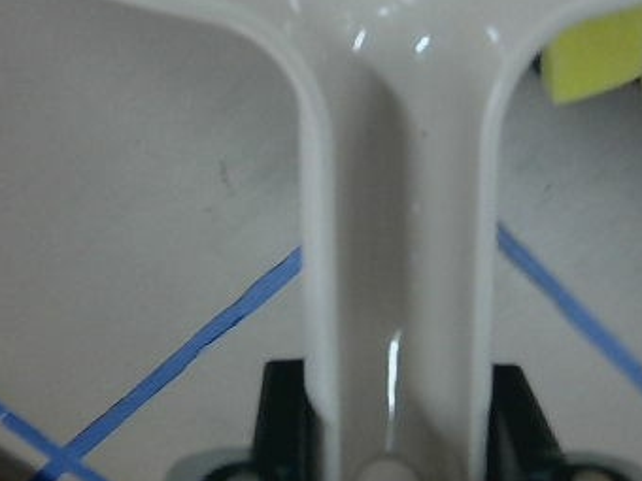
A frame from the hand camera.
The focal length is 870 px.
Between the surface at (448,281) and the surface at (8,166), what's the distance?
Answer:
274 mm.
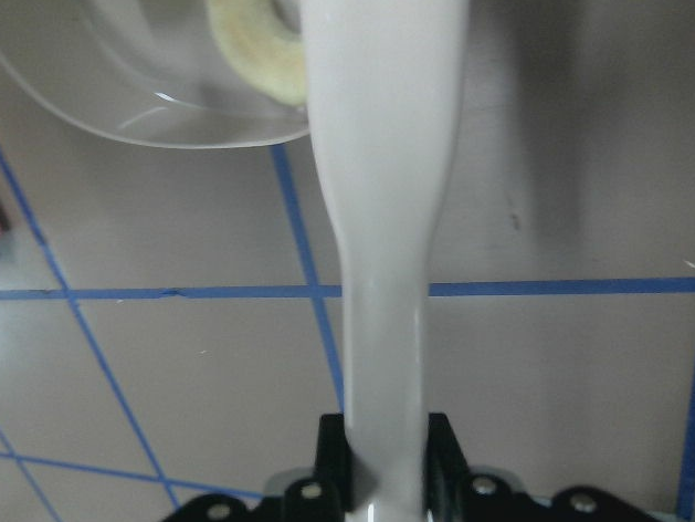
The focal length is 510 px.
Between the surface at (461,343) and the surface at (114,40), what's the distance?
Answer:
291 mm.
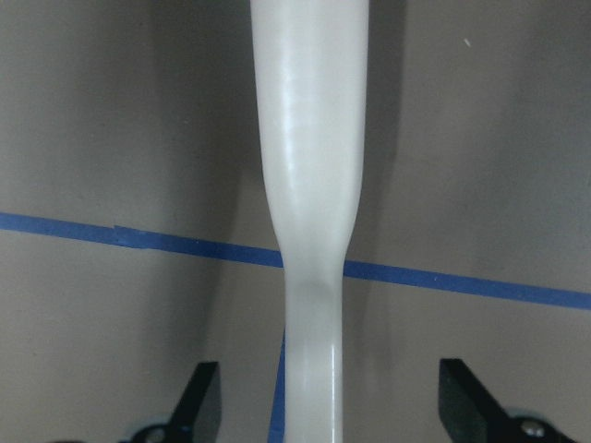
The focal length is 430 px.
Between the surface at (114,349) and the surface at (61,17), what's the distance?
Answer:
178 mm.
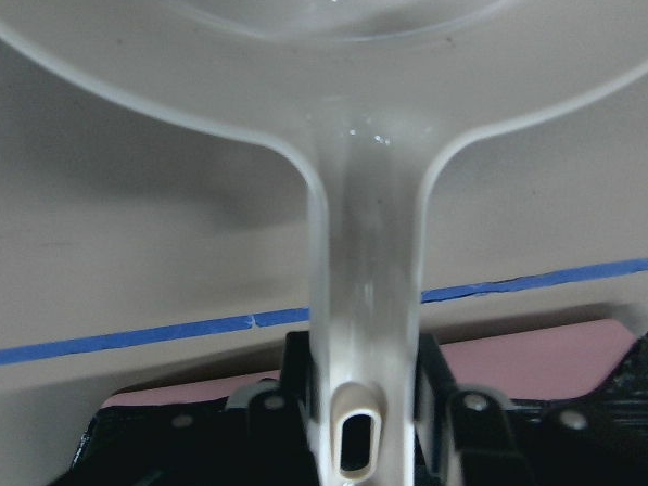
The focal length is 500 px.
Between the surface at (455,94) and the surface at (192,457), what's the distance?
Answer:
115 mm.
